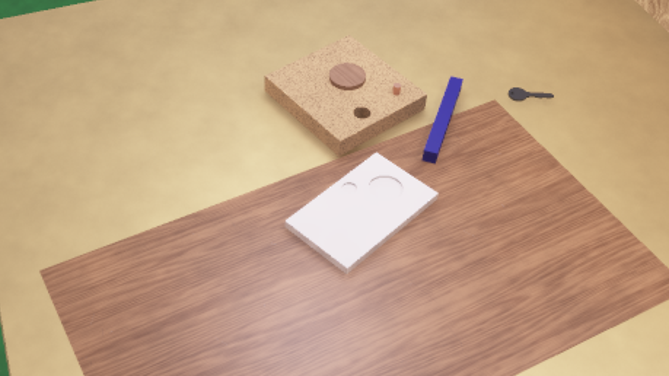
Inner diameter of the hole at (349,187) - 18 millimetres
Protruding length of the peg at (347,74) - 6 millimetres
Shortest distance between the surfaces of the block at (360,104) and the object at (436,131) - 18 millimetres
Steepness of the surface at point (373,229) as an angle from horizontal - 0°
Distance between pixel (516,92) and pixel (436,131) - 144 millimetres
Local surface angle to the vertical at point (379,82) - 90°
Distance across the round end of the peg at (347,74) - 45 millimetres
